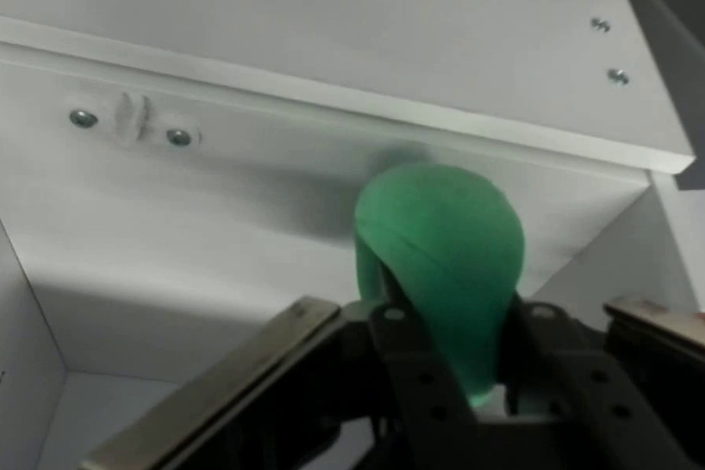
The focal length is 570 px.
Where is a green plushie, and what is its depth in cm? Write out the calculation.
Pixel: (445, 225)
Edges: (356, 259), (512, 296)
Span in the image = √((512 - 356)² + (296 - 259)²) = 160 px
Real span ≈ 4.4 cm
Distance from the camera = focal length · real span / span in the image = 570 · 4.4 / 160 = 15.7 cm
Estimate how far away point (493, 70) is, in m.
0.19
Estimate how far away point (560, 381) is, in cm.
9.6
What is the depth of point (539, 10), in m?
0.22
